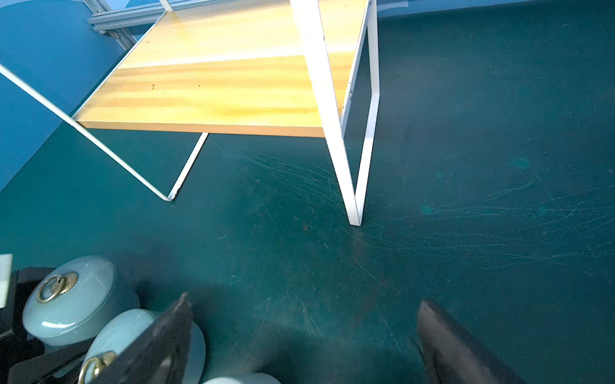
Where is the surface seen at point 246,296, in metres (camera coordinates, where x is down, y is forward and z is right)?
(0.113, 0.305, -0.071)

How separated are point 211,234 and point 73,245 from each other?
0.246 m

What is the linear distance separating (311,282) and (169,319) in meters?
0.223

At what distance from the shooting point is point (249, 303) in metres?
0.301

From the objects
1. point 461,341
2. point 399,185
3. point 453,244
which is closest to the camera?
point 461,341

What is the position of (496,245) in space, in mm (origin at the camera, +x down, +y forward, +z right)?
(50, 272, 192)

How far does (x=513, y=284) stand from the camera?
0.254 m

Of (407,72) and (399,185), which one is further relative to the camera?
(407,72)

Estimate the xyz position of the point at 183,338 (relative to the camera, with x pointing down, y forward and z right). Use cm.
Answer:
(4.9, 9.4, -4.5)

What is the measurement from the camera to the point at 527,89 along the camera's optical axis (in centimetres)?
34.7

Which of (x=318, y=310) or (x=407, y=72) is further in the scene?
(x=407, y=72)

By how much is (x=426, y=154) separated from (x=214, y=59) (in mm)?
275

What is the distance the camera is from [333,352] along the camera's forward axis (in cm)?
26.0

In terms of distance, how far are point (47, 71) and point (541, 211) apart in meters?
0.980

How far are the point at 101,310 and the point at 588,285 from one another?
45.7cm

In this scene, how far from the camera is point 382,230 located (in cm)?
30.5

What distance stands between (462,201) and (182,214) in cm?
37.6

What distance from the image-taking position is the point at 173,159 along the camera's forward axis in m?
0.447

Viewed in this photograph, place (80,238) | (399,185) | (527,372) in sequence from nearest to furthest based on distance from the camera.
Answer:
1. (527,372)
2. (399,185)
3. (80,238)

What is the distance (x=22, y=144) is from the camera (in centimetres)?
56.4

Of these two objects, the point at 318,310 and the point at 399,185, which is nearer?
the point at 318,310

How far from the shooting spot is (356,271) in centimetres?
29.1

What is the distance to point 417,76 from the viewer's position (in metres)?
0.406
